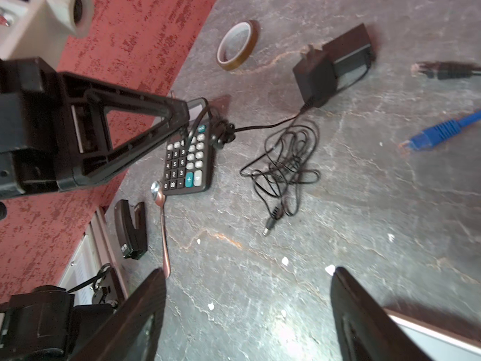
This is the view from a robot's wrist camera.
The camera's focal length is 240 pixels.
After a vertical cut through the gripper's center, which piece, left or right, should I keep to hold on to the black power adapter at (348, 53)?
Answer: right
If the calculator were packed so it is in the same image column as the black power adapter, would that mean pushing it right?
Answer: yes
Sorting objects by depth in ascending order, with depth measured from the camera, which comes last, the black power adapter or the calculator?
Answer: the calculator
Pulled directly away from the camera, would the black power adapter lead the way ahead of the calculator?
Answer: no
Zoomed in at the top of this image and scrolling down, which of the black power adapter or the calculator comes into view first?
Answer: the black power adapter
